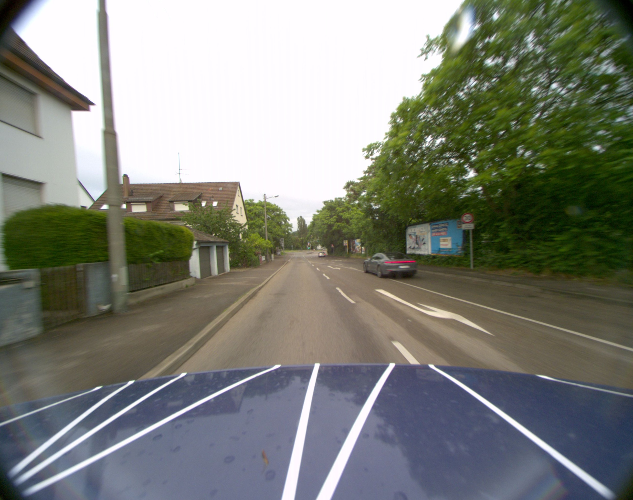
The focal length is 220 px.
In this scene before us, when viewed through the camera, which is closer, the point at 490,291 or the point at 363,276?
the point at 490,291

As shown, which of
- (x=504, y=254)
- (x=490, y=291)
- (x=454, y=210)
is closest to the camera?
(x=490, y=291)

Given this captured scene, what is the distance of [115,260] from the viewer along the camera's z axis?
17.2 ft

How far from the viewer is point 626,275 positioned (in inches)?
282

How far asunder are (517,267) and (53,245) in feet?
50.5

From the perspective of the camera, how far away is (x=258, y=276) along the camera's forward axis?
1534 centimetres

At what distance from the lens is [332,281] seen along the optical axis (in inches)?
475

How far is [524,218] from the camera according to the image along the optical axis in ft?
30.2

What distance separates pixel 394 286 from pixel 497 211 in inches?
241

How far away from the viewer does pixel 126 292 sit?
235 inches

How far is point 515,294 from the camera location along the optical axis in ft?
25.4

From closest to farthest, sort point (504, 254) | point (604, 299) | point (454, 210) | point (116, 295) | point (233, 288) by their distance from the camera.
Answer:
point (116, 295) → point (604, 299) → point (233, 288) → point (504, 254) → point (454, 210)

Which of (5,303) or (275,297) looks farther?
(275,297)

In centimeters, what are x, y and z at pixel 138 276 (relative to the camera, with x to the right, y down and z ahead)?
(-534, 71, 663)

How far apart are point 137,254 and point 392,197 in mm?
11593

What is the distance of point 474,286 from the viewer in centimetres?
946

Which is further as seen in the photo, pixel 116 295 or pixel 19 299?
pixel 116 295

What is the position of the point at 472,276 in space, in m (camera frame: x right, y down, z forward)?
(7.68, 1.18, 11.01)

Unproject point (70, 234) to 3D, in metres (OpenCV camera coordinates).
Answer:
(-5.45, -0.40, 4.90)

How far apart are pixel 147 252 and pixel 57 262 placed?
203 centimetres

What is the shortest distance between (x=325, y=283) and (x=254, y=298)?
431 cm

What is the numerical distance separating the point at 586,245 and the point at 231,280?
15543 mm

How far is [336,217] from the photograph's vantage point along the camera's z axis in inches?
1656
